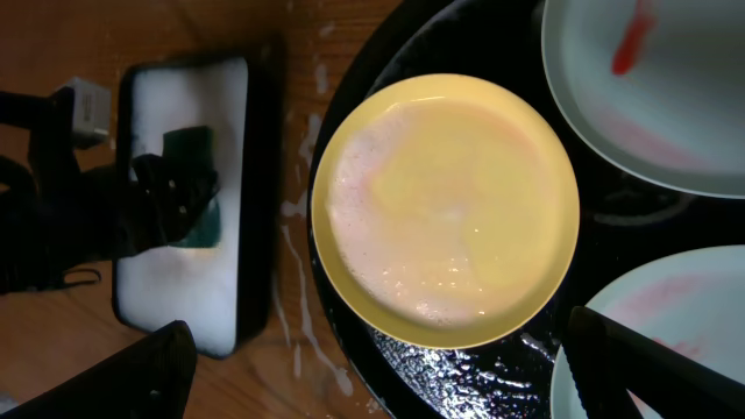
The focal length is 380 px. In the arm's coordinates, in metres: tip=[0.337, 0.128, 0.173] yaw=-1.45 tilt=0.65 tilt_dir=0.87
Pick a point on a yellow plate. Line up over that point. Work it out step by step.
Yellow plate: at (448, 210)
Spot straight below the gripper: (490, 267)
Offset right in the picture ≈ -0.029 m
Offset up in the picture ≈ 0.039 m
Picture right, in the arm's axes = (cos(yaw), sin(yaw)) = (cos(-1.45), sin(-1.45)) = (0.121, -0.993)
Picture up, in the arm's axes = (-sin(yaw), cos(yaw)) = (0.993, 0.121)
Move = offset right × picture right + offset up × picture up = -0.029 × (0.121, -0.993) + 0.039 × (0.993, 0.121) = (0.035, 0.034) m
Target = tip + move = (0.337, 0.128) + (0.035, 0.034) = (0.372, 0.162) m
Length of the move = √(0.035² + 0.034²) = 0.049 m
Already lined up (within 0.02 m)? 0.049 ≥ 0.02, so no
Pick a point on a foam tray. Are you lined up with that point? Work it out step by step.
Foam tray: at (186, 290)
Spot straight below the gripper: (490, 267)
Offset right in the picture ≈ -0.274 m
Offset up in the picture ≈ -0.037 m
Picture right, in the arm's axes = (cos(yaw), sin(yaw)) = (cos(-1.45), sin(-1.45)) = (0.121, -0.993)
Picture up, in the arm's axes = (-sin(yaw), cos(yaw)) = (0.993, 0.121)
Move = offset right × picture right + offset up × picture up = -0.274 × (0.121, -0.993) + (-0.037) × (0.993, 0.121) = (-0.070, 0.268) m
Target = tip + move = (0.337, 0.128) + (-0.070, 0.268) = (0.267, 0.396) m
Length of the move = √((-0.070)² + 0.268²) = 0.277 m
Lined up (within 0.02 m)? 0.277 ≥ 0.02, so no
